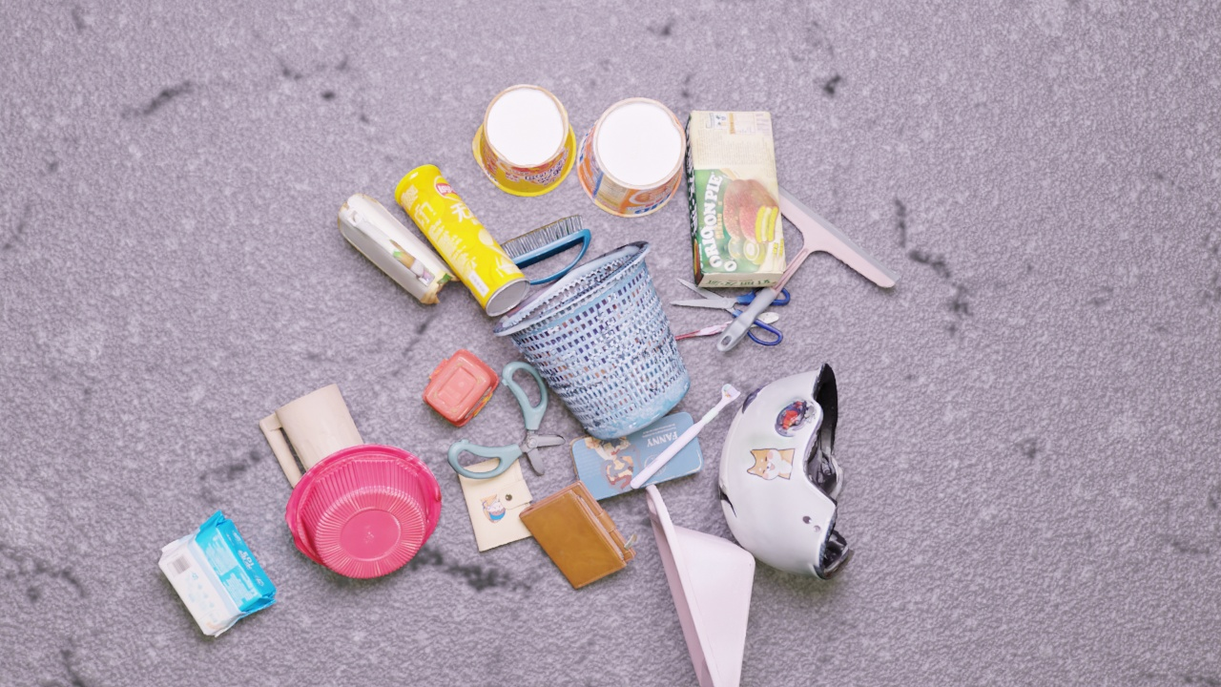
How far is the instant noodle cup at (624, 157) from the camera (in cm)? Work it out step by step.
Edge pixels: (631, 97), (630, 217)
Real size parallel to the image plane ~ 16.0 cm
Size in the image = sqrt((631 - 630)**2 + (217 - 97)**2) = 120 px
Focal length ~ 880 px
Depth = focal length * real size / size in the image = 880 * 16.0 / 120 = 117.3 cm
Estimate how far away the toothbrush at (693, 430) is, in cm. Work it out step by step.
Edge pixels: (633, 489), (735, 387)
Real size parallel to the image plane ~ 19.0 cm
Size in the image = sqrt((735 - 633)**2 + (489 - 387)**2) = 144 px
Depth = focal length * real size / size in the image = 880 * 19.0 / 144 = 116.1 cm
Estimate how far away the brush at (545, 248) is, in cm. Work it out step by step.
Edge pixels: (515, 264), (590, 233)
Real size parallel to the image plane ~ 11.1 cm
Size in the image = sqrt((590 - 515)**2 + (264 - 233)**2) = 81 px
Depth = focal length * real size / size in the image = 880 * 11.1 / 81 = 120.6 cm
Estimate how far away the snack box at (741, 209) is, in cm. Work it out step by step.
Edge pixels: (727, 111), (741, 288)
Real size parallel to the image plane ~ 23.9 cm
Size in the image = sqrt((741 - 727)**2 + (288 - 111)**2) = 178 px
Depth = focal length * real size / size in the image = 880 * 23.9 / 178 = 118.2 cm
